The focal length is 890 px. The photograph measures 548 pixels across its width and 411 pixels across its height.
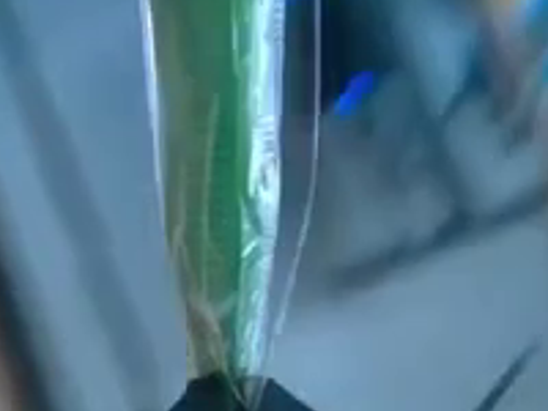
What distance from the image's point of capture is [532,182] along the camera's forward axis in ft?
9.648

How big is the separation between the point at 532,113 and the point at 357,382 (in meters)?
1.026

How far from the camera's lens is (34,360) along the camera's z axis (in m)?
0.436

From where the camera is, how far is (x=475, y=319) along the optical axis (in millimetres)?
2932

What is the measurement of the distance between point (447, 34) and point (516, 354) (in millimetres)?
1054

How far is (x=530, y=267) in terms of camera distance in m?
2.921

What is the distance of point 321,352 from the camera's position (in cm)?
300.9

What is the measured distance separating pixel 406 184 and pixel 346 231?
0.248 meters

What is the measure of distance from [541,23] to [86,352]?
271.9 centimetres

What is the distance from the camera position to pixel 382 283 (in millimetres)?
2998

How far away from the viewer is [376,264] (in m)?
3.009

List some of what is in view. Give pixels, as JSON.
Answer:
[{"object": "clear wrapper", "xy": [209, 91]}, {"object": "wrapped green toothbrush", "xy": [220, 357]}]

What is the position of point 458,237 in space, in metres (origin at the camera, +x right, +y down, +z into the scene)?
(0.586, 0.107, 2.973)

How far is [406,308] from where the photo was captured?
2974mm

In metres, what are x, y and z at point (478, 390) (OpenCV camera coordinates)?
(0.640, 0.595, 2.902)
